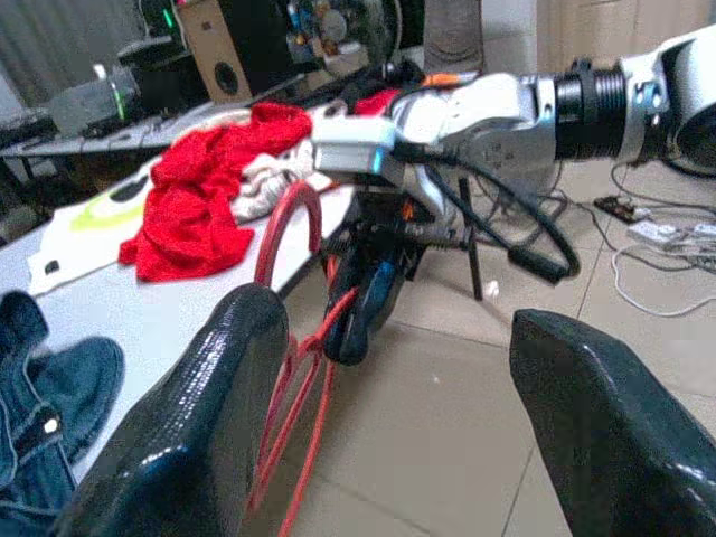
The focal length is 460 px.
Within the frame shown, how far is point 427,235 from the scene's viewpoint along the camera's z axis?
28.5cm

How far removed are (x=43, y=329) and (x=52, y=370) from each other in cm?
6.8

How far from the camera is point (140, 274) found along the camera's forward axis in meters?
0.601

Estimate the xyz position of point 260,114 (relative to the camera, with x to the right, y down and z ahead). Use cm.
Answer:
(-21.9, -32.2, 94.1)

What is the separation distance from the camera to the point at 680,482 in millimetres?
55

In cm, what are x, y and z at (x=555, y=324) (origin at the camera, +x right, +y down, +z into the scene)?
(3.7, 1.1, 8.8)

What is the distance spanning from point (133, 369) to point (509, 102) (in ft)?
1.386

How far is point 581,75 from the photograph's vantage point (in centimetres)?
28.1

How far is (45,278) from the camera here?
0.681m

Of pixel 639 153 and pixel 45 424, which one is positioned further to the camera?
pixel 45 424

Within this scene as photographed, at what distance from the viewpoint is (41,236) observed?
849 mm

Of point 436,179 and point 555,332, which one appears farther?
point 436,179

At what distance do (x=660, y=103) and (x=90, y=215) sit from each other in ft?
2.998

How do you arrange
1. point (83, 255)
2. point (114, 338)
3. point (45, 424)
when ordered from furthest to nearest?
point (83, 255) > point (114, 338) > point (45, 424)

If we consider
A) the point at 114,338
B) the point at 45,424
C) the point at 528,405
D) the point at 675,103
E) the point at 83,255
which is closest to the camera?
the point at 528,405

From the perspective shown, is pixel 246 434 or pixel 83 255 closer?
pixel 246 434

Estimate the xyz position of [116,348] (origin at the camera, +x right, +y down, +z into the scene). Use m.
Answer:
(-0.266, 0.086, 0.482)

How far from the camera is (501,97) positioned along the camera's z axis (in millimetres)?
285

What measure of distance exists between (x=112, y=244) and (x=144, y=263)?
14.9 cm

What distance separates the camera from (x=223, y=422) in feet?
0.207

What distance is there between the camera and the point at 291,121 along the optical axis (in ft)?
2.899

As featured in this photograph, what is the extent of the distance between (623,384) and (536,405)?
2.8 centimetres

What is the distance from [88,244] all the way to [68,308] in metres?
0.183
